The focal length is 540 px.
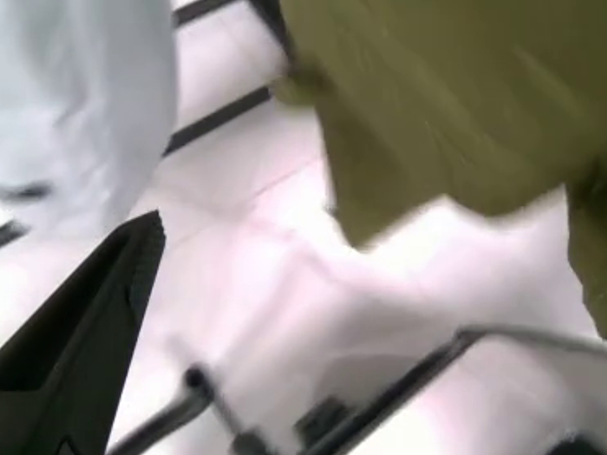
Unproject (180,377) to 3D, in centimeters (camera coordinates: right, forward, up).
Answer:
(-13.9, 60.3, -17.0)

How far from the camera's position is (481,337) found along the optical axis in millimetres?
395

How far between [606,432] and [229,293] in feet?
1.36

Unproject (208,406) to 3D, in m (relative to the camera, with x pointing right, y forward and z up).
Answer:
(-0.107, 0.597, -0.202)

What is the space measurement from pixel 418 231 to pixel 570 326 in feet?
0.77

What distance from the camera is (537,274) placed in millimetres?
689

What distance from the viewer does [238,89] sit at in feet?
2.31

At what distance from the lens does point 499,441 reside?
0.37 meters

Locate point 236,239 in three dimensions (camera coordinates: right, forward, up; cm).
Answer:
(-8.3, 66.4, -1.6)

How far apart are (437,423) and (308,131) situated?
1.488 ft

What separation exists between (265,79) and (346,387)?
0.41m

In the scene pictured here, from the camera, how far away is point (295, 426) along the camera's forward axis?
599 mm

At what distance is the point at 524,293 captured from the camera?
2.227 feet

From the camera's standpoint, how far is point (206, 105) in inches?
27.20

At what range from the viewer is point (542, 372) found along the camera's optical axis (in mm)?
392

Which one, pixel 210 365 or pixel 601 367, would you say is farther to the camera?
pixel 210 365

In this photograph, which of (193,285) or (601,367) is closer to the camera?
(601,367)

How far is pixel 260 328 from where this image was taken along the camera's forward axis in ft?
2.08

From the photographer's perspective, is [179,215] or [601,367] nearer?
[601,367]

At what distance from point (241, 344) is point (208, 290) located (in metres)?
0.07

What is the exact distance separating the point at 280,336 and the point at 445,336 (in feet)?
0.68
